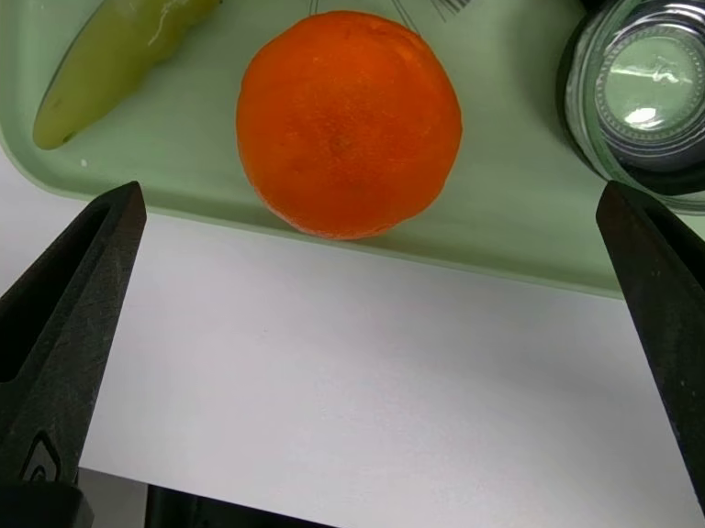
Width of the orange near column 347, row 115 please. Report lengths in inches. 3
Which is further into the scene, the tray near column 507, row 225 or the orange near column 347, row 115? tray
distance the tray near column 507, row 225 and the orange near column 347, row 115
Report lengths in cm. 10
